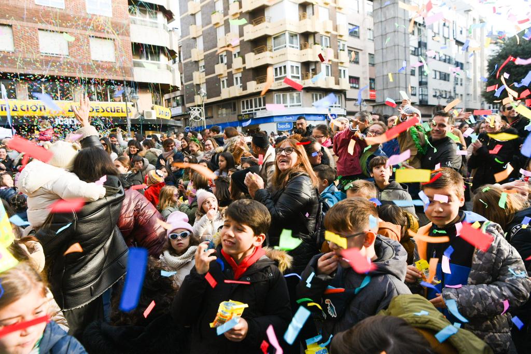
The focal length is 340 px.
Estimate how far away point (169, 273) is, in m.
2.67
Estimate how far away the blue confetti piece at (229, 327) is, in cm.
177.4
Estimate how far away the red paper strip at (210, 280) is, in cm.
208.6
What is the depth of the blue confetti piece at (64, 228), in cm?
249.3
